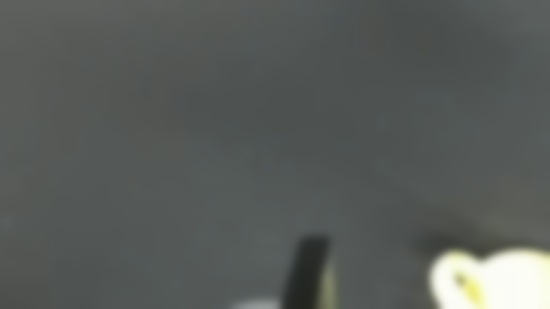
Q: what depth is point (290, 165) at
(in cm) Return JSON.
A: {"estimate_cm": 45}
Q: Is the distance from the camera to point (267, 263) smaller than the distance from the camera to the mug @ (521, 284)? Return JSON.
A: {"estimate": false}
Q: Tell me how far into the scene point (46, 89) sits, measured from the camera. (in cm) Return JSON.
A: {"estimate_cm": 47}
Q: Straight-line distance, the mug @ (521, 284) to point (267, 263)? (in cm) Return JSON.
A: {"estimate_cm": 18}
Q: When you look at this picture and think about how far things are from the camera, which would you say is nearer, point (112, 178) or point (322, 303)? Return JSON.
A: {"estimate": "point (322, 303)"}
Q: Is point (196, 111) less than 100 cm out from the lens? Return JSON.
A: {"estimate": true}
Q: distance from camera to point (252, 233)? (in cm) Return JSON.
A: {"estimate_cm": 48}
